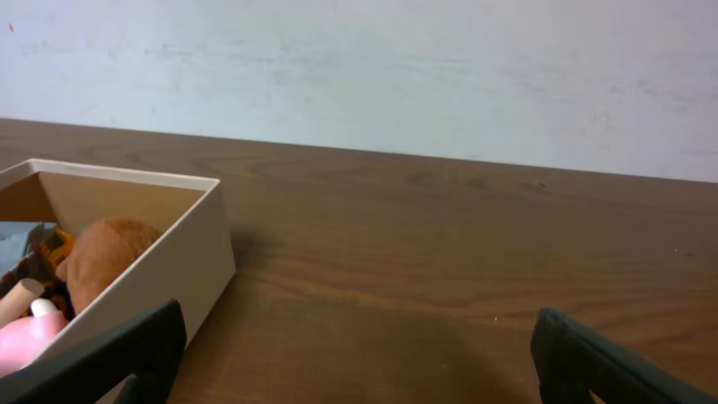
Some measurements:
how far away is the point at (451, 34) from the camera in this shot About 50.1 centimetres.
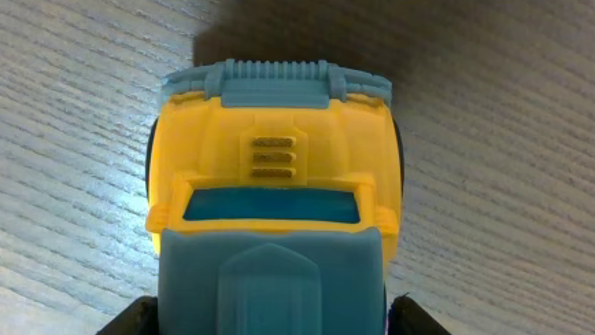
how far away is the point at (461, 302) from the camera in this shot About 15.9 centimetres.
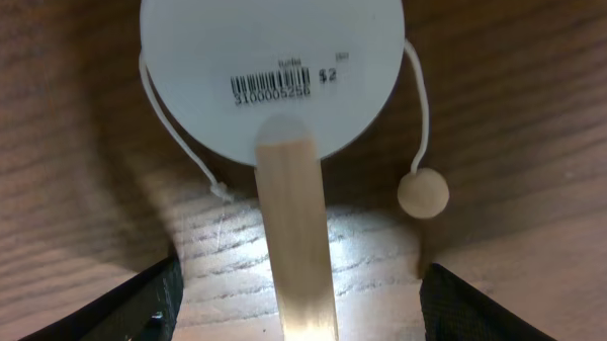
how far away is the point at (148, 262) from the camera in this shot About 9.4 centimetres.
